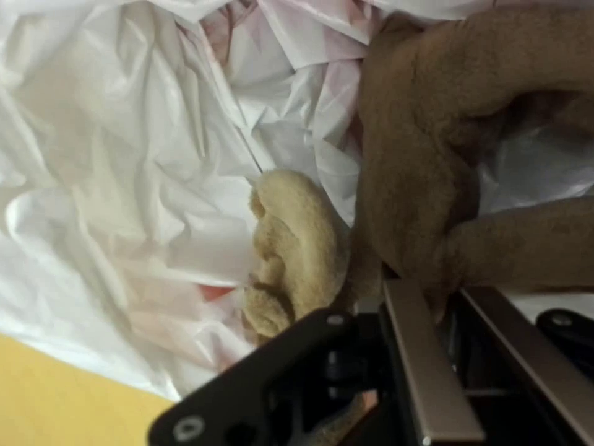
Relative to the point at (424, 399), how far back does the spot at (412, 167) sit?
Depth difference is 6.1 centimetres.
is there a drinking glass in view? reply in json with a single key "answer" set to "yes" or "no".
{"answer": "no"}
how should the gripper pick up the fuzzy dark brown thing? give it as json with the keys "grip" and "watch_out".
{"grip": "close gently around a thick part of the soft fabric, since it will squash a bit", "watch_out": "don't pinch the loose plastic along with it"}
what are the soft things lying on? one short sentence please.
they're lying on crumpled, whitish plastic.
quick check: the point at (527, 220) or the point at (399, 410) closer to cam?
Should be the point at (399, 410).
In this picture, how far from the camera is the point at (370, 273)?
15.5 centimetres from the camera.
